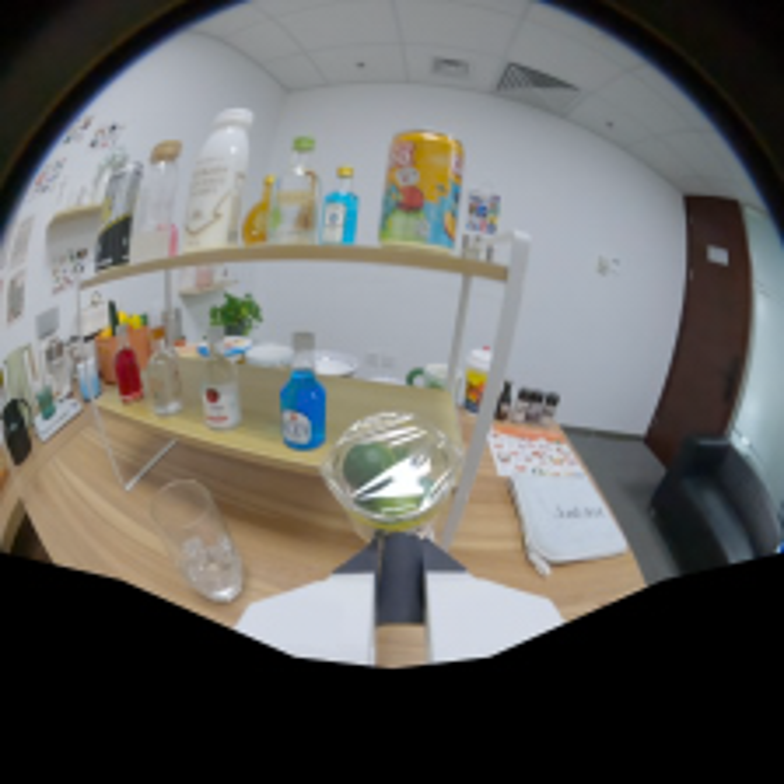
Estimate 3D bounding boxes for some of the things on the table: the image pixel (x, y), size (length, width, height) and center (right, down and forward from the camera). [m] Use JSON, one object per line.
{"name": "clear drinking glass", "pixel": [187, 519], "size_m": [0.071, 0.066, 0.136], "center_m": [-0.181, 0.157, 0.221]}

